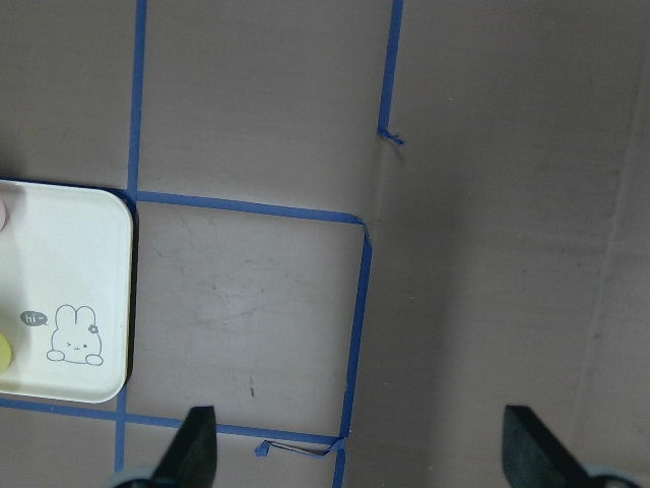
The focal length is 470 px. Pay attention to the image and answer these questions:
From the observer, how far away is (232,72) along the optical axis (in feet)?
1.478

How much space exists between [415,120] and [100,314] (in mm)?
376

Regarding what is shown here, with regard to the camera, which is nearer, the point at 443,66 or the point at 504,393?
the point at 443,66

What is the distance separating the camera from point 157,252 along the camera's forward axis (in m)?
0.478

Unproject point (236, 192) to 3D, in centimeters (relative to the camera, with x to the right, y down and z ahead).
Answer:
(-9.3, -5.1, 46.8)

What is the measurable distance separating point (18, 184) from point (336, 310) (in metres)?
0.341

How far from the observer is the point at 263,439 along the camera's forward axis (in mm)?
507

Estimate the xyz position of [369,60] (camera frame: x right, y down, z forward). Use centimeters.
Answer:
(3.8, -17.4, 44.7)

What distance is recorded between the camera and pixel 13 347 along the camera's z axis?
0.494 meters

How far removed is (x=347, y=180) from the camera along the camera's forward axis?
464 mm

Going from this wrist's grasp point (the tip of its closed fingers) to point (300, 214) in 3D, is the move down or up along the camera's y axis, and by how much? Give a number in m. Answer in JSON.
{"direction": "up", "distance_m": 0.088}

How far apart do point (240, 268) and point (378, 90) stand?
0.222m

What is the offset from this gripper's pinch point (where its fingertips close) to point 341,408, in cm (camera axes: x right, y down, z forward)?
(0.1, 11.7, 33.9)

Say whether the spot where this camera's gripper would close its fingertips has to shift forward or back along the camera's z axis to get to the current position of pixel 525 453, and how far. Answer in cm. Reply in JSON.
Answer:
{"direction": "back", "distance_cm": 3.1}

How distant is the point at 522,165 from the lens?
45.9 centimetres

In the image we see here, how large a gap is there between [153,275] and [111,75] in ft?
0.652

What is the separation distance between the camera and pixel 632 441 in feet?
1.641

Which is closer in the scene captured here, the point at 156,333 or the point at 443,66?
the point at 443,66

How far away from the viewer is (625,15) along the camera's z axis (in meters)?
0.437

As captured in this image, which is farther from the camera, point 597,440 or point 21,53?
point 597,440

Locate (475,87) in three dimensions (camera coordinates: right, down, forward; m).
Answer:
(0.140, -0.149, 0.449)

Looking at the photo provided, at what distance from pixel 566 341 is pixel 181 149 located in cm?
43.6

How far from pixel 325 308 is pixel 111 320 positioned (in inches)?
8.78

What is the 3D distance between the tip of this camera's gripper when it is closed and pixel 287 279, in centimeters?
32.5

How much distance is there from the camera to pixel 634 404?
494mm
